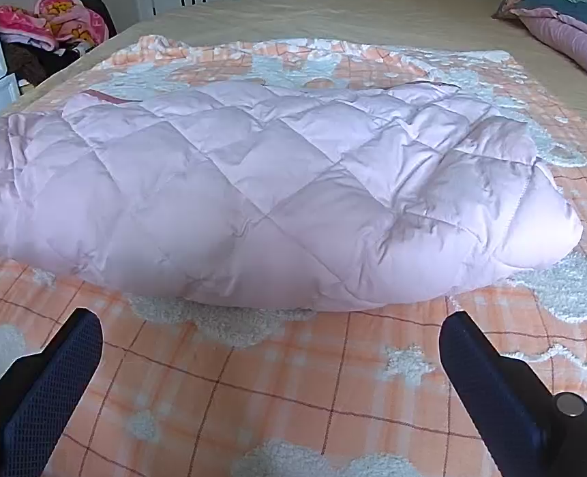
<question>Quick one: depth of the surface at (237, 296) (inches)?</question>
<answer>11.1 in</answer>
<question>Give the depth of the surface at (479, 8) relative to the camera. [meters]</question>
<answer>1.354 m</answer>
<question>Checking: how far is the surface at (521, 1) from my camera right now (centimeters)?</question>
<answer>101.1 cm</answer>
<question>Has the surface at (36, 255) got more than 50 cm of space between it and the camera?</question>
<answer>No</answer>
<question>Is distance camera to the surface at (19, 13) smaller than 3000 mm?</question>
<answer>Yes</answer>
